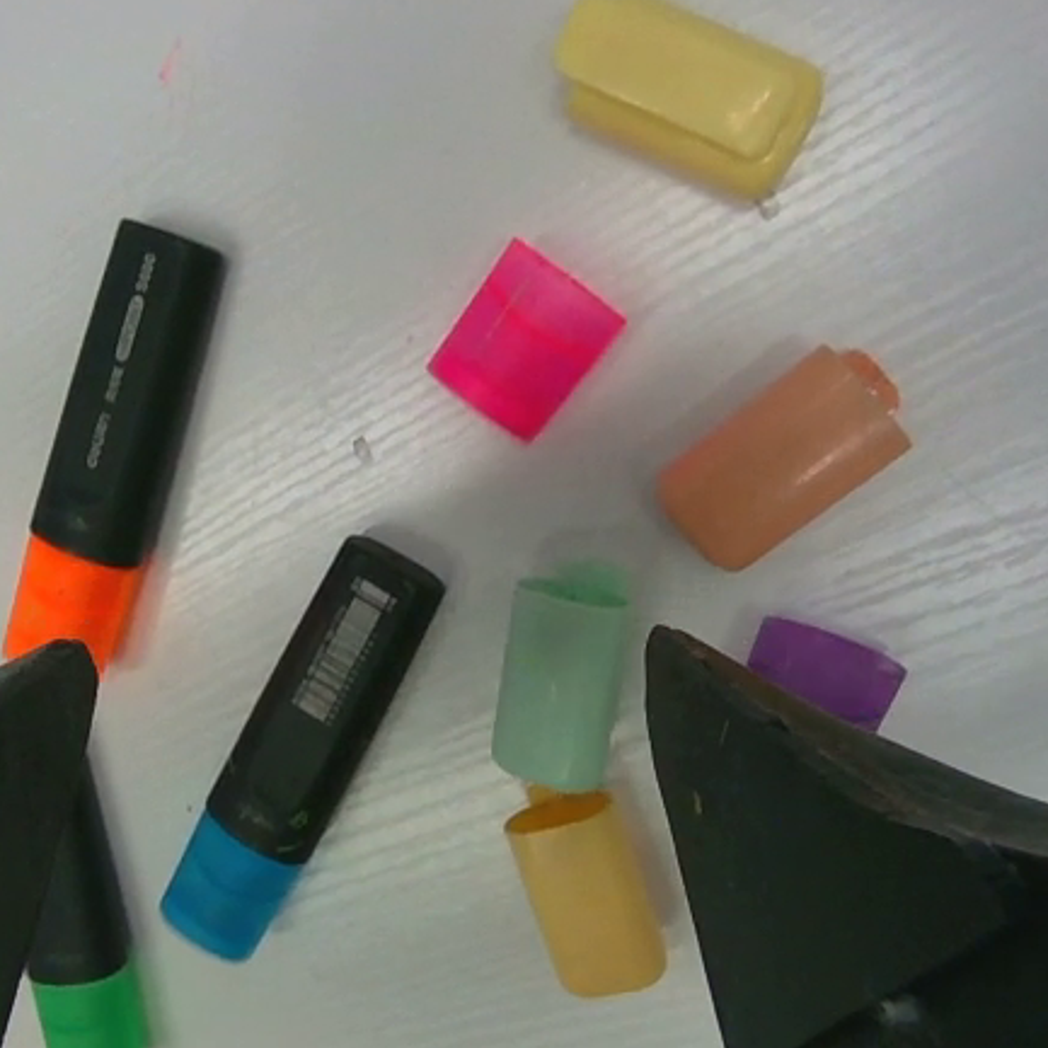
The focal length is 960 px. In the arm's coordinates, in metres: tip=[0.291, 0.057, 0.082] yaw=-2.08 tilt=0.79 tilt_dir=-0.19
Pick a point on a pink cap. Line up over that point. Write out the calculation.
Pink cap: at (531, 332)
Spot straight below the gripper: (452, 590)
Error right in the image ~ 0.018 m
Error up in the image ~ 0.052 m
Image right, in the arm's axes = (cos(yaw), sin(yaw)) = (cos(-2.08), sin(-2.08)) = (-0.487, -0.873)
Image up, in the arm's axes = (-sin(yaw), cos(yaw)) = (0.873, -0.487)
Move = error right * image right + error up * image up = 0.018 * (-0.487, -0.873) + 0.052 * (0.873, -0.487) = (0.037, -0.041) m
Goal = tip + move = (0.291, 0.057) + (0.037, -0.041) = (0.328, 0.016) m
Distance to move = sqrt(0.037**2 + (-0.041)**2) = 0.055 m
Lined up to begin with (within 0.02 m)? 0.055 >= 0.02, so no
